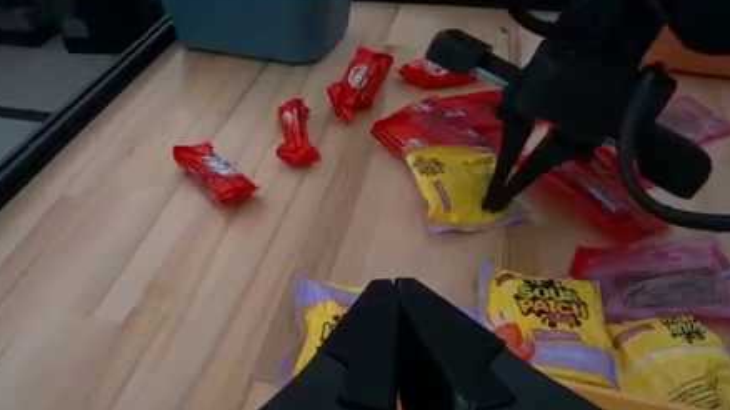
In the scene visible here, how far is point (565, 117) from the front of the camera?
311mm

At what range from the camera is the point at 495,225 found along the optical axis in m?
0.388

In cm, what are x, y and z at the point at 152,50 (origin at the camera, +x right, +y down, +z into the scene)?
(-23.7, -17.2, 58.9)

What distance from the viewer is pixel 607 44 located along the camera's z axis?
0.310 metres

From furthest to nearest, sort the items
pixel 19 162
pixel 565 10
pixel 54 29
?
pixel 54 29 > pixel 19 162 > pixel 565 10

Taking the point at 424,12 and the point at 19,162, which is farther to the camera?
the point at 424,12

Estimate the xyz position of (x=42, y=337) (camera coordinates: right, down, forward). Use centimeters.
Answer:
(-20.0, 8.2, 32.2)

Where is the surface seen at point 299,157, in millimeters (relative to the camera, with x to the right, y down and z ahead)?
(-54, -38, 434)

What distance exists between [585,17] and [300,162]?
0.228m

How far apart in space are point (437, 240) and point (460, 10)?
1.272 feet

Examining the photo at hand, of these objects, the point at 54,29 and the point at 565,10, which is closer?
the point at 565,10

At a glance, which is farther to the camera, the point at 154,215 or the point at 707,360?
the point at 154,215

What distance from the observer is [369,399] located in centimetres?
6.1

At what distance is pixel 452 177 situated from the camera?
411mm

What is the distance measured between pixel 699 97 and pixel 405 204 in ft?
1.018

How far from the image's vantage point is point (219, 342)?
319 mm

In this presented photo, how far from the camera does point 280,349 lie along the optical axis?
1.033ft

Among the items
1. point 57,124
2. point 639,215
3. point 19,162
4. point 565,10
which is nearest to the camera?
point 565,10

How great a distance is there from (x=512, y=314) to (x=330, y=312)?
0.337 ft

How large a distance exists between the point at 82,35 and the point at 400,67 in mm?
2345

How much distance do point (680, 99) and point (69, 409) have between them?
53.8 cm

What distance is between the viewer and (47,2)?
7.902 feet

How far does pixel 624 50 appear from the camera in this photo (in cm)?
31.0
